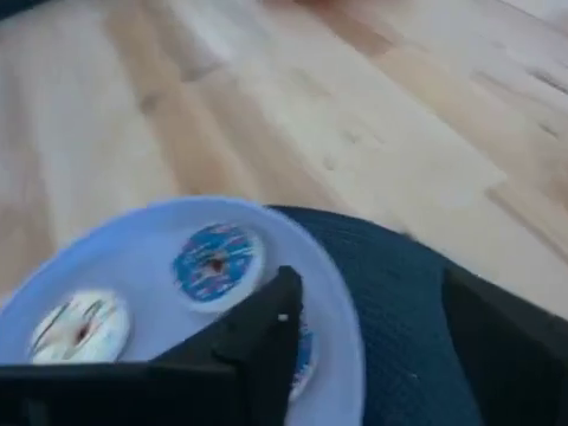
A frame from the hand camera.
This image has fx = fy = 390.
### Tell the distance of the fingers tips to the small donut at (79,336).
(A) 23 centimeters
(B) 16 centimeters
(C) 33 centimeters
(B) 16 centimeters

### how far forward along the approach axis is the lavender plate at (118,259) relative to the finger tips
(A) 15 centimeters
(B) 10 centimeters
(B) 10 centimeters

### is the lavender plate left of the jaws
(A) No
(B) Yes
(B) Yes

